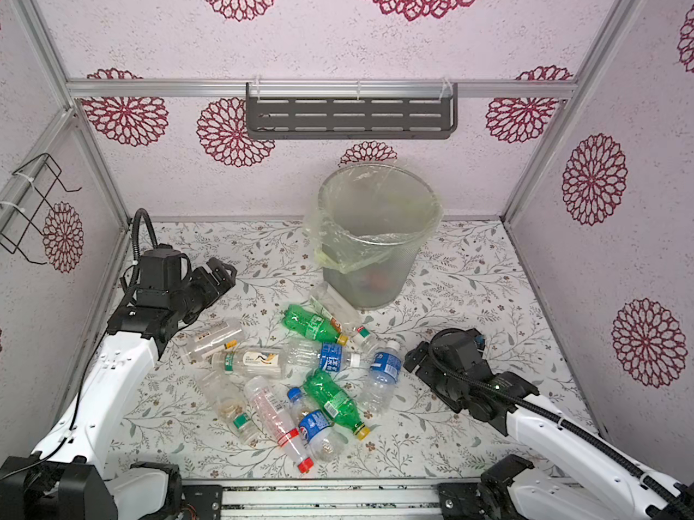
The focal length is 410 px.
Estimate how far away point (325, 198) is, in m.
0.912
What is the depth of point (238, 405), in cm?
87.5
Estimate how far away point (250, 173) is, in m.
1.158
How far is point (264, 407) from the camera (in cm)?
82.7
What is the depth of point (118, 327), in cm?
55.7
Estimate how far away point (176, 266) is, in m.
0.636
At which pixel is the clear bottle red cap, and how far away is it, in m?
(270, 403), 0.827 m
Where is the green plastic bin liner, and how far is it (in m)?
(348, 230), 0.820 m
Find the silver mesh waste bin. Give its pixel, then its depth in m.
(373, 233), 0.812 m
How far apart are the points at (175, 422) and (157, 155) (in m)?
0.687
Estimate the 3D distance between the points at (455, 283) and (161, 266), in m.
0.794
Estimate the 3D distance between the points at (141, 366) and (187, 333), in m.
0.467
